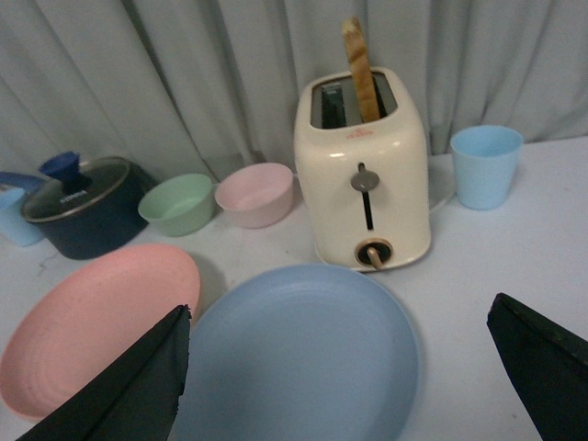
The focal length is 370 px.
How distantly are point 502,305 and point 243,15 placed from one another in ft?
1.46

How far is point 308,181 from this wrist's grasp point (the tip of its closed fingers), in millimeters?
258

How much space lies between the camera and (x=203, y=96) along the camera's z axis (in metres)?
0.53

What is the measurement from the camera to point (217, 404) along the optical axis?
0.33m

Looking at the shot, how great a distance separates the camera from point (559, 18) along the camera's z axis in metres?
0.41

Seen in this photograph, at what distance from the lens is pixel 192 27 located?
44.3 cm

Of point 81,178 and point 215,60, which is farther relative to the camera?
point 81,178

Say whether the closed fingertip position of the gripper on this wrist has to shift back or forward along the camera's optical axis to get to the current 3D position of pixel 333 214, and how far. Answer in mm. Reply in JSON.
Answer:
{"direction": "forward", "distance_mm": 257}

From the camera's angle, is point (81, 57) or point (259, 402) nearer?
point (259, 402)

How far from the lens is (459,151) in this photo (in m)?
0.45

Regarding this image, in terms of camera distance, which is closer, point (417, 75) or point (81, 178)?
point (417, 75)

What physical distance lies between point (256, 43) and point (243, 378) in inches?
15.15

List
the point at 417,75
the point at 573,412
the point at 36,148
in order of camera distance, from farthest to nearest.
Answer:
the point at 36,148, the point at 417,75, the point at 573,412

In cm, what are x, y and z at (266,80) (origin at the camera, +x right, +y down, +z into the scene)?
(-3.7, -19.2, 48.4)

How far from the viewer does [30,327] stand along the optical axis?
43.2cm

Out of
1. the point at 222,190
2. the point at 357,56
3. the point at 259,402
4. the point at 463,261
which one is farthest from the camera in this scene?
the point at 222,190

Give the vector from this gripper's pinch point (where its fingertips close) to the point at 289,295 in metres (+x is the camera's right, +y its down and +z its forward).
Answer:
(-0.013, 0.057, 0.311)

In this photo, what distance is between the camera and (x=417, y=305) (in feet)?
1.21

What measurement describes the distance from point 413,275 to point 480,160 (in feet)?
0.48

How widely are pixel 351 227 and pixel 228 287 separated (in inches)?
7.03

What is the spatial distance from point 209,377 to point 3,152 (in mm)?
544

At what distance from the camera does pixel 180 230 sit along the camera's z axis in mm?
541

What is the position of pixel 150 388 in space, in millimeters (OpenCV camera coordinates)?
(-32, 36, 80)

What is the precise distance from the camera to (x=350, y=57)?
0.35 m

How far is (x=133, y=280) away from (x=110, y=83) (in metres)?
0.28

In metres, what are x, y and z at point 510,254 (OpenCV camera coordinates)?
(0.233, 0.031, 0.392)

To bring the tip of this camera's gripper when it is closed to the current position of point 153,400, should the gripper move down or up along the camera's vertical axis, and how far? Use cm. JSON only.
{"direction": "down", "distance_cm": 1.7}
